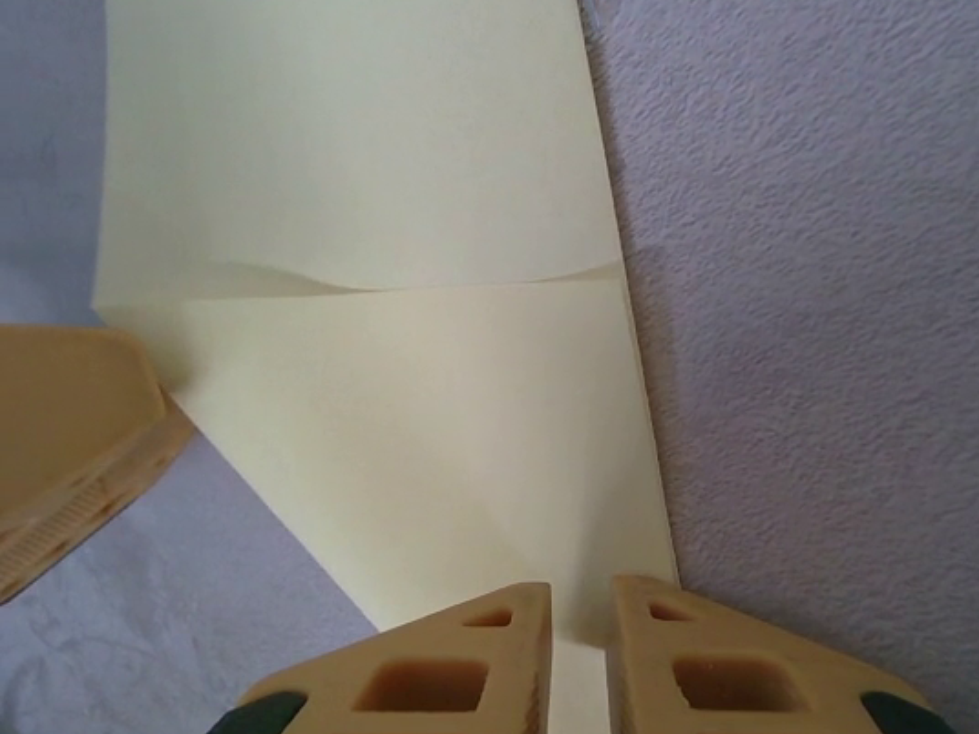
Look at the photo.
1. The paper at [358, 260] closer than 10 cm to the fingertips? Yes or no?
Yes
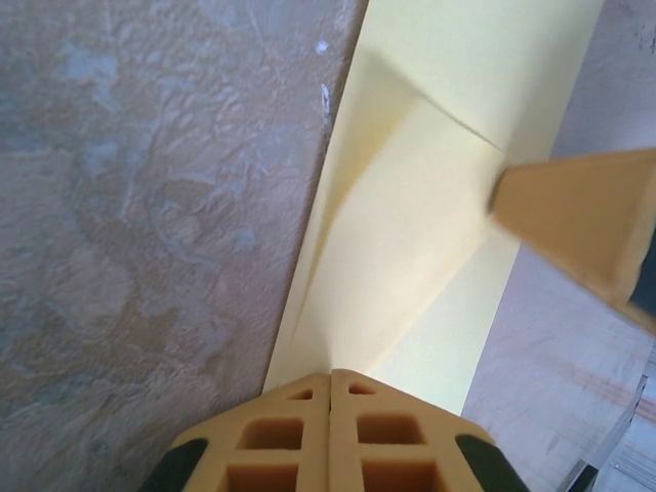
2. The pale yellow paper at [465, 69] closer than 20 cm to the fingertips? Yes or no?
Yes
